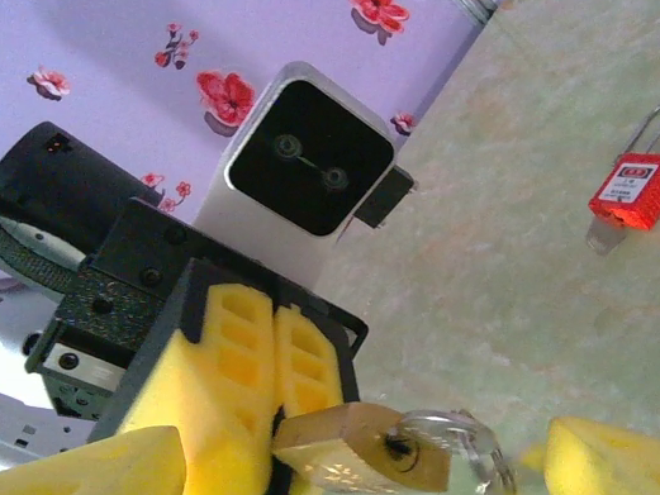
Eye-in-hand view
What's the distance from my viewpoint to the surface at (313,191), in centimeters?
Its depth is about 16.1 centimeters.

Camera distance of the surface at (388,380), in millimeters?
425 millimeters.

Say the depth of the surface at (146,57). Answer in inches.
Its depth is about 26.7 inches.

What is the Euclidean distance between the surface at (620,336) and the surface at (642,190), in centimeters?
Roughly 9.2 centimeters.

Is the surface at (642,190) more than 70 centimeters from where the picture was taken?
No.

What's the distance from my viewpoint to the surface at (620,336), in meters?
Around 0.273 meters.

